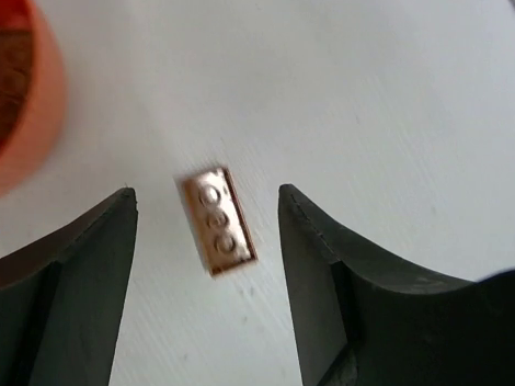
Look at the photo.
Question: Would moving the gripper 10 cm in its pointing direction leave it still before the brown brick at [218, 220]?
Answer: No.

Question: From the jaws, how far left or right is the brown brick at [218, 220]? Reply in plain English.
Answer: The off-center distance of the brown brick at [218, 220] from the gripper centerline is 0.3 cm right.

